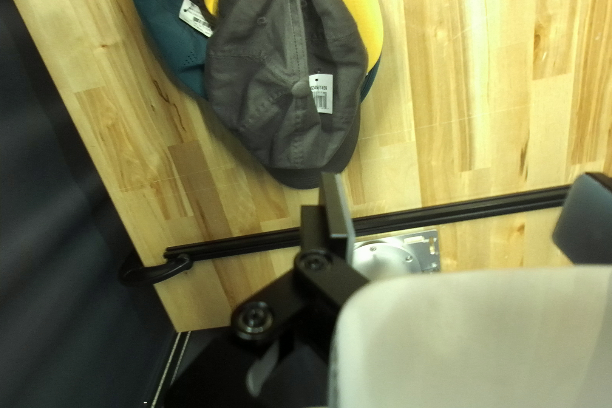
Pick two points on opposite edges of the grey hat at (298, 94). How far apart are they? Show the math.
Physical size ~ 14.9 cm
Opposite edges: (207, 94), (359, 94)
Apparent size = 359 - 207 = 152 px
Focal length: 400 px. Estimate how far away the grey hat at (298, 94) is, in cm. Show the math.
Depth = focal length * physical size / apparent size = 400 * 14.9 / 152 = 39.2 cm
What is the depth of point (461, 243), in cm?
57.4
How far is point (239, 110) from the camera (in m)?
0.39
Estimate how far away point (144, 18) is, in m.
0.41
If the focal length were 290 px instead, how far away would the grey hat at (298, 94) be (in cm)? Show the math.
Depth = focal length * physical size / apparent size = 290 * 14.9 / 152 = 28.4 cm
